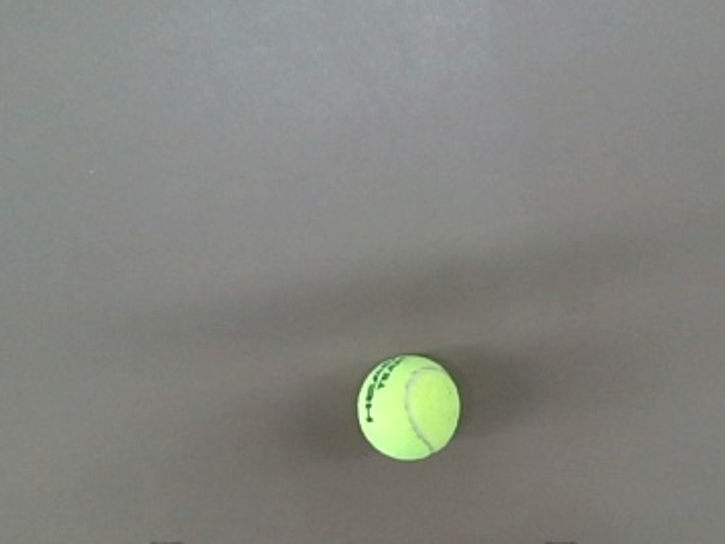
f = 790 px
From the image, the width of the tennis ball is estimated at 6.4 centimetres.
